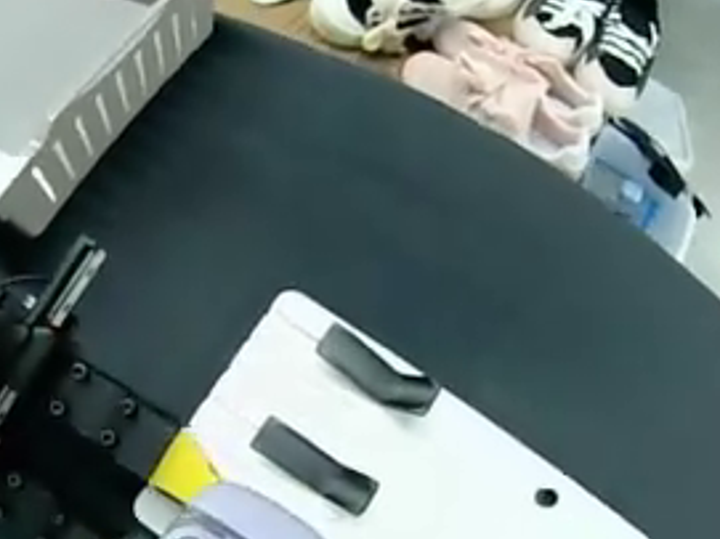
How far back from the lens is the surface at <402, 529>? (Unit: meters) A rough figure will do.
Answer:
The surface at <402, 529> sits about 0.29m away.
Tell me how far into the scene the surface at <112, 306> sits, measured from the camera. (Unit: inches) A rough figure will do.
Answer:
About 13in from the camera.
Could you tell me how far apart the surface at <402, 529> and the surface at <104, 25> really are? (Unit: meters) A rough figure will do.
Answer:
0.44m
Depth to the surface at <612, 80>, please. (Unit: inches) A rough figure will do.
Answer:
Roughly 28in.
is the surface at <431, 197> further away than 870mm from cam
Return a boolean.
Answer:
False
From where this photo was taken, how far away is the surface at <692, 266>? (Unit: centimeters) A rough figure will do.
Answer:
I'd estimate 133cm.
